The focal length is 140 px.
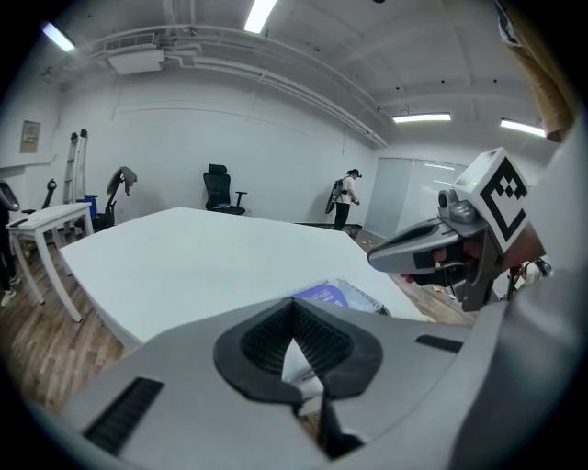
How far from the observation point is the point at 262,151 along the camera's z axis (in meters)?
2.419

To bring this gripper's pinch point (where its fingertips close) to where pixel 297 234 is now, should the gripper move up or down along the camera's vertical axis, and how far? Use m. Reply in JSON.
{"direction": "up", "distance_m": 0.043}

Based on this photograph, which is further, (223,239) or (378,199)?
(378,199)

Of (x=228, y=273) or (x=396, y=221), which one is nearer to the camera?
(x=228, y=273)

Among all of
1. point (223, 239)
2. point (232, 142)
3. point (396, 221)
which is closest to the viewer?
point (223, 239)

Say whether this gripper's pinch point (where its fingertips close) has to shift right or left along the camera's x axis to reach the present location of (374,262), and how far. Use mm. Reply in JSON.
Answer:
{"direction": "right", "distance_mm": 88}

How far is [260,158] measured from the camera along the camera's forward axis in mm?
2447

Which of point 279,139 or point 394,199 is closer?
point 279,139

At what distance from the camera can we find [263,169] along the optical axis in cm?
255.6

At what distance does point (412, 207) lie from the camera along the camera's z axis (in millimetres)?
2952

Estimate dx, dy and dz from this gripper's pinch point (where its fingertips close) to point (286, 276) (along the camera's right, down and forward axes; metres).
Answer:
(-0.022, 0.039, 0.166)

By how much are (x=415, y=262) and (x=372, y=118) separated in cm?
505.8

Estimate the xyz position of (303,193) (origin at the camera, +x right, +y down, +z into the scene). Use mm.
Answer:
(248, -913, 3182)

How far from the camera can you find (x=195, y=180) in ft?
6.671

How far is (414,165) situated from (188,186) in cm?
527.5

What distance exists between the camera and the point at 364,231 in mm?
4254

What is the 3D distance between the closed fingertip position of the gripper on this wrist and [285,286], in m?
0.146

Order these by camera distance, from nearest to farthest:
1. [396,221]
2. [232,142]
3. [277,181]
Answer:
[232,142], [277,181], [396,221]

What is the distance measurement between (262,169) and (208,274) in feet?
8.837

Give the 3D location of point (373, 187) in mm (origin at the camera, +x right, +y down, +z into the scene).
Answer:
(2655, -1465, 4093)

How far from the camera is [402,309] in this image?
0.208 m

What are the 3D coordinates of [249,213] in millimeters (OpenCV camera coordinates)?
(-896, -381, 2760)

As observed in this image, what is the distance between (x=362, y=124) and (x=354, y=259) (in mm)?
3777

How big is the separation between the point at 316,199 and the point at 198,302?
3.457m

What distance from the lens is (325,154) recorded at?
10.064 feet

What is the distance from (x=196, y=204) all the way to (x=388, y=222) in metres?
4.777

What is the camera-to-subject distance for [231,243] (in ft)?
1.211
